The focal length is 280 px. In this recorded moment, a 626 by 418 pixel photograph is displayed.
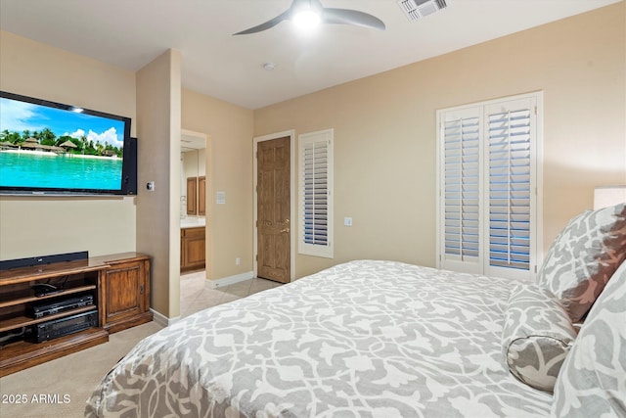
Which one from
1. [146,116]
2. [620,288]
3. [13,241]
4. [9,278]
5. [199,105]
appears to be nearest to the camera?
[620,288]

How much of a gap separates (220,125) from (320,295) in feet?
11.9

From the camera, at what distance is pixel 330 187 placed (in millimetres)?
3918

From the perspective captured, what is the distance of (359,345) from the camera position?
1.08 m

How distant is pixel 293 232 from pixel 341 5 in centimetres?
290

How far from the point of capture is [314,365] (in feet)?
3.08

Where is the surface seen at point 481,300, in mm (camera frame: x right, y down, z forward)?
(897, 483, 1507)

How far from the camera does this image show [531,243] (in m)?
2.55

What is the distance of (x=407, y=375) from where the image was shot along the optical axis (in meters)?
0.88

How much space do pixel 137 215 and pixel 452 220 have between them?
3.62m

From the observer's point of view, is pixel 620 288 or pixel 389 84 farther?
pixel 389 84

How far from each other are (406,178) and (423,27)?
1.47 metres

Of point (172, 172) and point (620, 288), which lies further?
point (172, 172)

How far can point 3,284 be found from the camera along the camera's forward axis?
85.8 inches

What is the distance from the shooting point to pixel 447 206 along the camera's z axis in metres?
3.00

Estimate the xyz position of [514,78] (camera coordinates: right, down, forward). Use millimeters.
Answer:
(1880, -1211, 2639)

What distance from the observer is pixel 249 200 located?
4871 mm

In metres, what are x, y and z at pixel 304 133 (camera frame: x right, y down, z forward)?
(-0.12, -1.11, 4.19)

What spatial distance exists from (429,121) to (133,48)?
3195 millimetres

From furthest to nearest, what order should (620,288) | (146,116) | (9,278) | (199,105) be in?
(199,105) > (146,116) > (9,278) > (620,288)

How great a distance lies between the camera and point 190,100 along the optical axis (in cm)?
402

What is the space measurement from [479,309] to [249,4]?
8.62 ft

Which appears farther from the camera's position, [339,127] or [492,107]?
[339,127]
